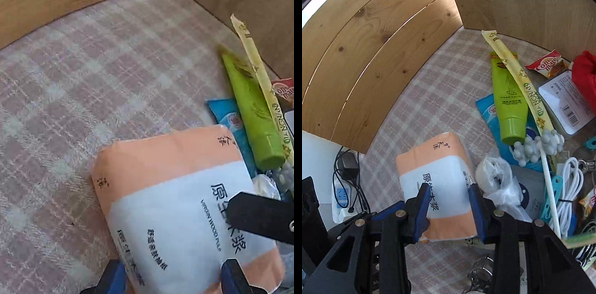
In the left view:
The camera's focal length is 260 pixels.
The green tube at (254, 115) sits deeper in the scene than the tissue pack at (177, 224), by 102 mm.
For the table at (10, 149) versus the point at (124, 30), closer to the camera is the table at (10, 149).
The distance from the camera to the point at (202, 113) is 225 mm.
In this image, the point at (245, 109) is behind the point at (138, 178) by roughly 102 mm.
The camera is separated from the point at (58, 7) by 203 mm.
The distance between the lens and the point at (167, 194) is 121 mm.
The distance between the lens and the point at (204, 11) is 319 mm.
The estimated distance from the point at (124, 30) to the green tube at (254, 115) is 149 mm.
